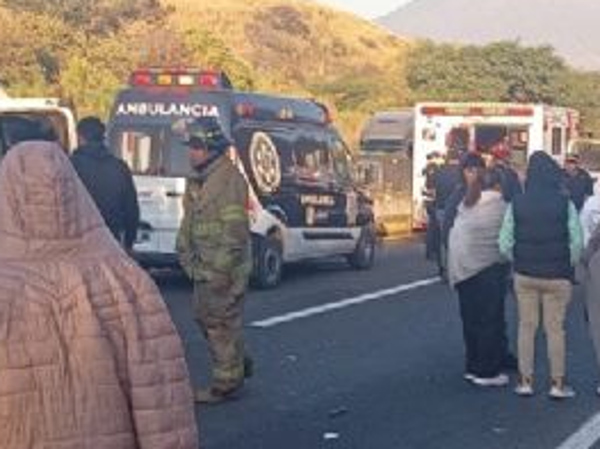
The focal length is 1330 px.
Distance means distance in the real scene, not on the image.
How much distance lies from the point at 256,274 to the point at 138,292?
13059mm

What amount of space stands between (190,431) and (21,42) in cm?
3994

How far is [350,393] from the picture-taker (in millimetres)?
9892

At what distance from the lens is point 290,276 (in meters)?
18.5

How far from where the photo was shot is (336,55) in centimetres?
7410

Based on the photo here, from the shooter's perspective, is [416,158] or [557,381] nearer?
[557,381]

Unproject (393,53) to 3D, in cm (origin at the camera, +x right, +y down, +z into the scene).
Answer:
(564, -1018, 7951)

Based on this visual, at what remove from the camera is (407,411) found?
30.6 feet

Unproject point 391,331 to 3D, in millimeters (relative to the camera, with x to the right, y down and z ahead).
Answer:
(912, 1066, 13110)

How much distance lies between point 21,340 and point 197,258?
6065 millimetres

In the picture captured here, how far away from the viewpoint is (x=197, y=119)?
16.4m

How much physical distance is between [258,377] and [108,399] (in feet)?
23.3

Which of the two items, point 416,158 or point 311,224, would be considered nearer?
point 311,224

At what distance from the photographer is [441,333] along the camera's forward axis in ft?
42.7

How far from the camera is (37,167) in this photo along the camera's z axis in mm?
3433

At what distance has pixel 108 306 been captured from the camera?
342 centimetres

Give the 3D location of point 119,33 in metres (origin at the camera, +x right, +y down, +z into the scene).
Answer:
(-7.03, -7.51, 53.52)

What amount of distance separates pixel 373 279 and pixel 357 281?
0.39m

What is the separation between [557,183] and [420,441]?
8.35 feet

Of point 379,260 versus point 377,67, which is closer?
point 379,260

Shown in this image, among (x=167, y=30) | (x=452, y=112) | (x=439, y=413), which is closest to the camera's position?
(x=439, y=413)

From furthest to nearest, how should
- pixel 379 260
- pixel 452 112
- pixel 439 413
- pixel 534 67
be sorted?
pixel 534 67 > pixel 452 112 > pixel 379 260 > pixel 439 413

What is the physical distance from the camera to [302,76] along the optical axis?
221 ft
